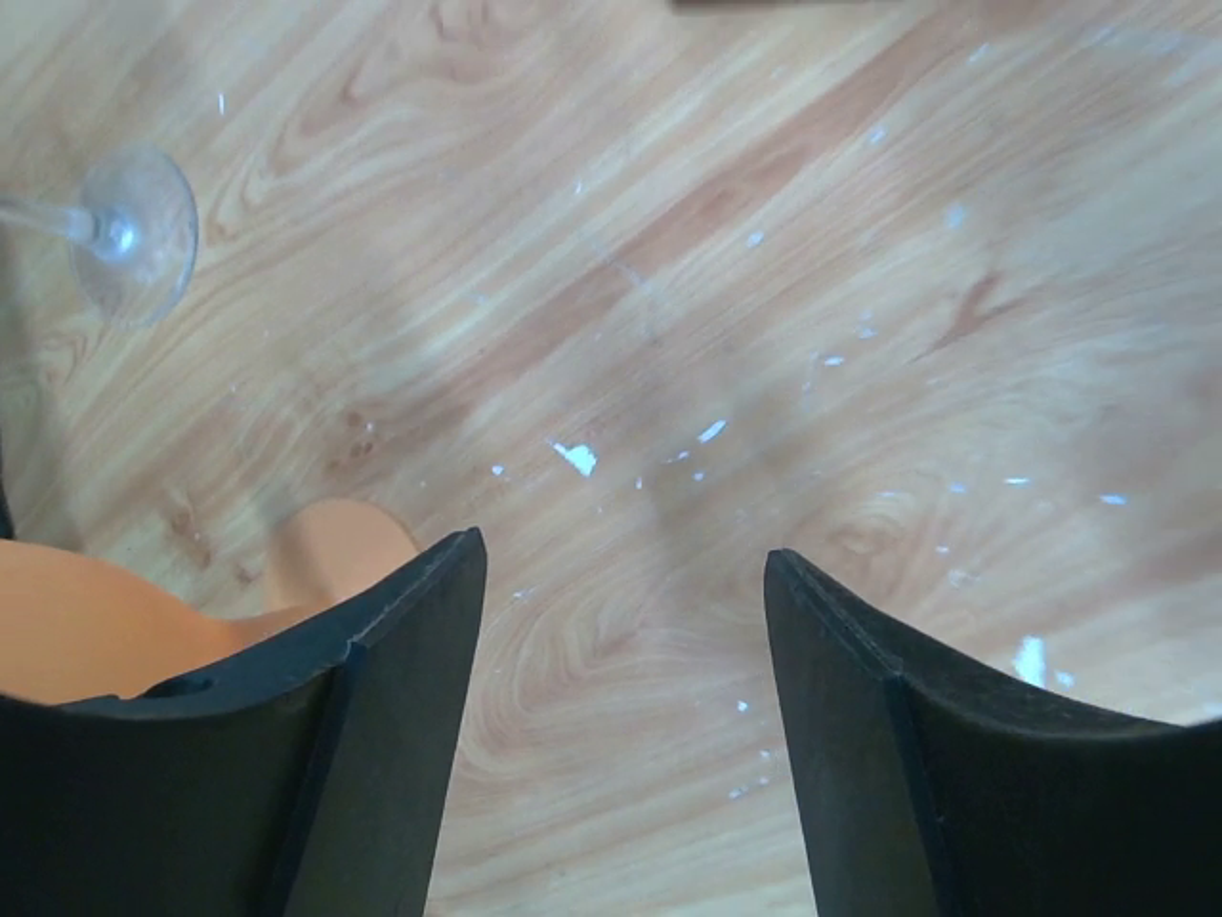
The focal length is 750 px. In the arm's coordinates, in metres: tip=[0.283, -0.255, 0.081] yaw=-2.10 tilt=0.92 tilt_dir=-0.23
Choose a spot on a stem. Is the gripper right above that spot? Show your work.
Stem: at (73, 224)
Spot straight below the gripper: (710, 530)
Offset right in the image ≈ -0.233 m
Offset up in the image ≈ 0.103 m
Image right, in the arm's axes = (cos(yaw), sin(yaw)) = (cos(-2.10), sin(-2.10)) = (-0.505, -0.863)
Image up, in the arm's axes = (-sin(yaw), cos(yaw)) = (0.863, -0.505)
Move = offset right × image right + offset up × image up = -0.233 × (-0.505, -0.863) + 0.103 × (0.863, -0.505) = (0.207, 0.149) m
Target = tip + move = (0.283, -0.255) + (0.207, 0.149) = (0.490, -0.106) m
Distance to move = √(0.207² + 0.149²) = 0.255 m
Lined up (within 0.02 m)? 0.255 ≥ 0.02, so no
